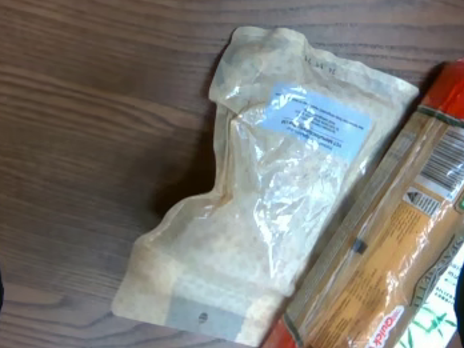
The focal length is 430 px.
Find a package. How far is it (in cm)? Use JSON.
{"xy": [314, 108], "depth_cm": 28.3}
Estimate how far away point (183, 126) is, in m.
0.320
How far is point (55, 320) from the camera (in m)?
0.334
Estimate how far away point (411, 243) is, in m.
0.274
